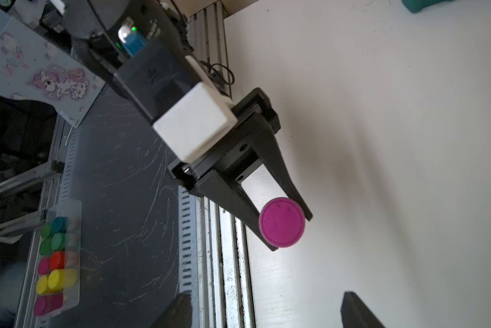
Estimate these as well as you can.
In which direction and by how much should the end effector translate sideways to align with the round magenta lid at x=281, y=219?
Right: 12 mm
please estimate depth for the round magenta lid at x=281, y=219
About 153 mm
